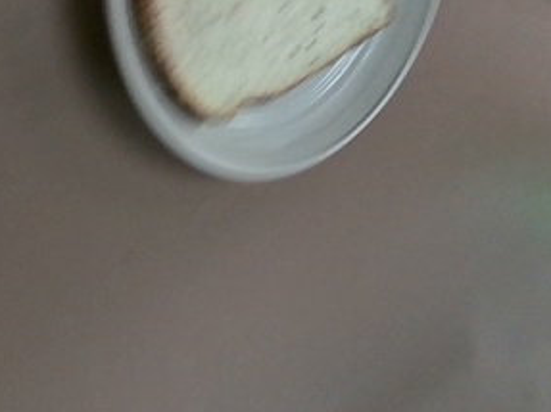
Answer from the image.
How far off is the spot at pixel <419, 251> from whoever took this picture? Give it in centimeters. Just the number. 51.3
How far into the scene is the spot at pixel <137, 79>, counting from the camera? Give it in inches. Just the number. 11.4
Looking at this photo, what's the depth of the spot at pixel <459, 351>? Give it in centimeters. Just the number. 60.7
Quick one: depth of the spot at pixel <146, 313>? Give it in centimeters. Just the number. 36.2
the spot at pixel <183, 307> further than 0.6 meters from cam No
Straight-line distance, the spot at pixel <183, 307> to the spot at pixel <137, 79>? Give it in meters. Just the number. 0.135
